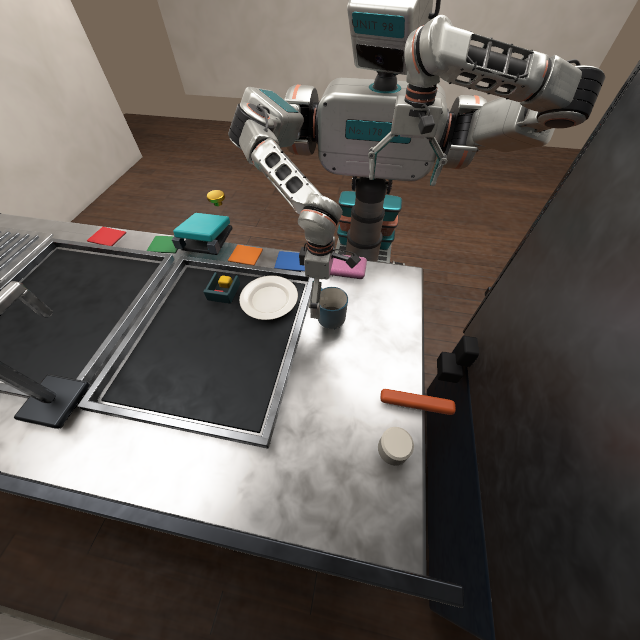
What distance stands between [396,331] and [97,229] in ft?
3.904

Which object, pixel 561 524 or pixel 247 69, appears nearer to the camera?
pixel 561 524

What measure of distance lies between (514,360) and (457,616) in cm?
83.3

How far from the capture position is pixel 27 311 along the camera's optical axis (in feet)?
3.083

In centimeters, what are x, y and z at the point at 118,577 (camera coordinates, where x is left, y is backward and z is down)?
(85.0, -129.1, 108.7)

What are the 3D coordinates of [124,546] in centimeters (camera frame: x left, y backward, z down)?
(86.5, -135.3, 100.2)

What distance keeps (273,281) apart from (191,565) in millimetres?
1286

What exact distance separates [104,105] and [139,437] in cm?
359.3

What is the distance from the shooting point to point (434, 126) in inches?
26.17

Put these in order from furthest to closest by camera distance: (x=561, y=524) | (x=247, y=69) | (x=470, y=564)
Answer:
(x=247, y=69) > (x=470, y=564) > (x=561, y=524)

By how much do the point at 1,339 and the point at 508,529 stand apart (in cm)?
146.8

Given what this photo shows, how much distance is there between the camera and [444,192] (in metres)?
3.018

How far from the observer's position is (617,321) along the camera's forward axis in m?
0.539

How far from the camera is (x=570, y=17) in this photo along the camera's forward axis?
3305 millimetres

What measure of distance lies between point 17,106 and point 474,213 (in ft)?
12.216

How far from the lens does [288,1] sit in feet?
11.906

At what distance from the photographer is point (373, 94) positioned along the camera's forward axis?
92.0 centimetres

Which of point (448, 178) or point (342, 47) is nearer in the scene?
point (448, 178)

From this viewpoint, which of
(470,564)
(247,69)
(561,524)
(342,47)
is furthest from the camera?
(247,69)

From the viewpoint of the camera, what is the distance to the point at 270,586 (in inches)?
50.04

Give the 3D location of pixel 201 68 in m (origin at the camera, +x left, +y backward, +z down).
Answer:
(1.682, -4.341, -3.570)

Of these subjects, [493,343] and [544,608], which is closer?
[544,608]

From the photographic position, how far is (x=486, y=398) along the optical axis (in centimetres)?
99.3
